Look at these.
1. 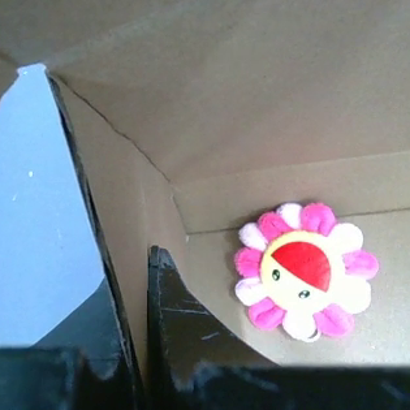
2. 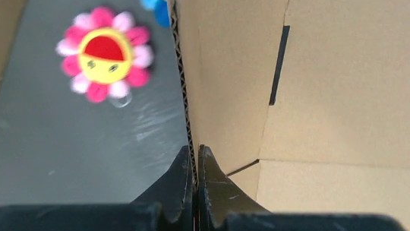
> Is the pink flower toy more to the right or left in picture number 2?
left
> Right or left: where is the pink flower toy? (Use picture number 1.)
right
